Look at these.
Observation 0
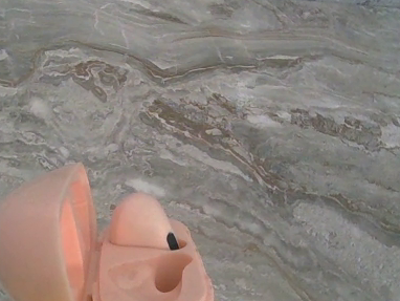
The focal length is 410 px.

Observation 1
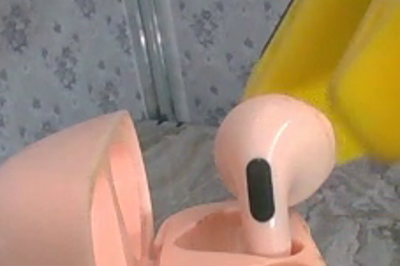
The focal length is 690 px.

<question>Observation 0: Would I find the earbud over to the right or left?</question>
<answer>left</answer>
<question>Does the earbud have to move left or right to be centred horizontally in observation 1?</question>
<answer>left</answer>
